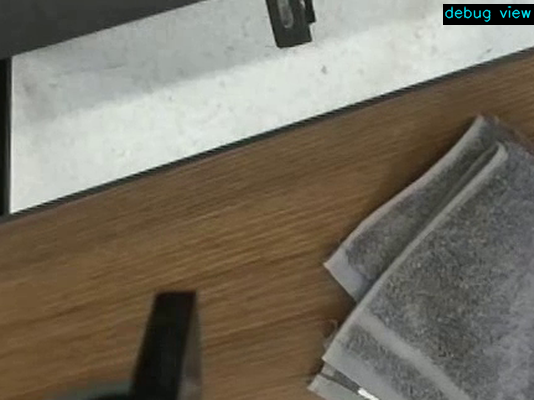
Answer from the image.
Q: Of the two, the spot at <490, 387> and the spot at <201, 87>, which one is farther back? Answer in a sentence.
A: Of the pair the spot at <490, 387> and the spot at <201, 87>, the one farther out is the spot at <201, 87>.
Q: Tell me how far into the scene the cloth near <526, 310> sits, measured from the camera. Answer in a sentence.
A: From the lens, the cloth near <526, 310> is about 51.9cm away.
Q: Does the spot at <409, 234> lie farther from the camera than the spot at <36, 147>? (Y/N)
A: N
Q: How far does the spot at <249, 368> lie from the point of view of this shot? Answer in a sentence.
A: The picture puts the spot at <249, 368> at a depth of 55.3cm.
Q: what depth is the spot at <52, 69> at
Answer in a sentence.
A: Seen from the camera, the spot at <52, 69> lies at a depth of 129.2cm.
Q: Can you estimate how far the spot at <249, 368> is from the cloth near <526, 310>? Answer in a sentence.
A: The vector from the cloth near <526, 310> to the spot at <249, 368> has a length of 16.8cm.
